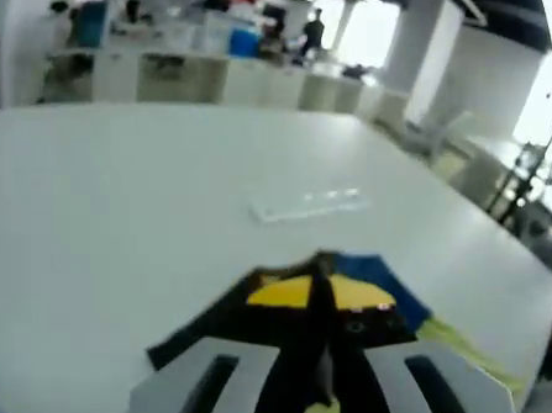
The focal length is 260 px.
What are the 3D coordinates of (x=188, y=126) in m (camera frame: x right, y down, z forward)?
(-0.260, -0.222, 0.708)

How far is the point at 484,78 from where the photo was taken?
10.759ft

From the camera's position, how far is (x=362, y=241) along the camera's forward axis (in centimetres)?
48.9

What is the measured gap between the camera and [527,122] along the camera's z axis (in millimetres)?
2769

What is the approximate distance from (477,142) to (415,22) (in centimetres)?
291.5

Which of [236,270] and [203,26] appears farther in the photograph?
[203,26]

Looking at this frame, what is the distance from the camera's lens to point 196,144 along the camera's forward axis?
637 millimetres

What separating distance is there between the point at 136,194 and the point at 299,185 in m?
0.355

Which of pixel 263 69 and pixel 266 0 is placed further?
pixel 266 0

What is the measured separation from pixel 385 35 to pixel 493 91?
2.385m

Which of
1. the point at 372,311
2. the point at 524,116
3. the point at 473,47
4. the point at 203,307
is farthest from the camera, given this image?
the point at 473,47

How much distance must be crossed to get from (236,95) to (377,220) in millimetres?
1993

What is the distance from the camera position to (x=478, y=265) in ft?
1.555

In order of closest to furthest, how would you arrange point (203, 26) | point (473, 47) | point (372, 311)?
point (372, 311), point (203, 26), point (473, 47)

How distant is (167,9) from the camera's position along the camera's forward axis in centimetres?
449.8

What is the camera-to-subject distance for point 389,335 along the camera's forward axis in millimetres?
66

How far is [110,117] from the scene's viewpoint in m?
0.636

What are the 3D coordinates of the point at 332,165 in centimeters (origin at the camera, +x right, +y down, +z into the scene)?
(15.9, -11.4, 72.0)

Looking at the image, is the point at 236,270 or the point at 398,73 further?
the point at 398,73

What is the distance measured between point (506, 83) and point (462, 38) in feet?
4.397

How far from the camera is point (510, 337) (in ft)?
1.002

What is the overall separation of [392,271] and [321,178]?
0.309 m

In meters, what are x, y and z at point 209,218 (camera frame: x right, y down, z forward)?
(-0.117, 0.023, 0.451)
